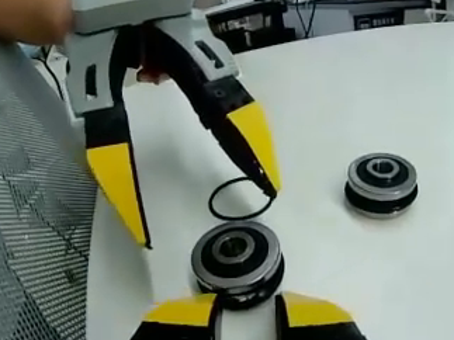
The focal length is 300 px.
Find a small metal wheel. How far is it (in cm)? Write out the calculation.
Pixel: (236, 259)
Edges: (191, 265), (283, 265)
Span in the image = 283 - 191 = 92 px
True span: about 4.1 cm
Distance = focal length * true span / span in the image = 300 * 4.1 / 92 = 13.4 cm
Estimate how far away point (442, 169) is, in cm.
17.3
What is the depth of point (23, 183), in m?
0.174
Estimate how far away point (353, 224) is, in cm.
15.3
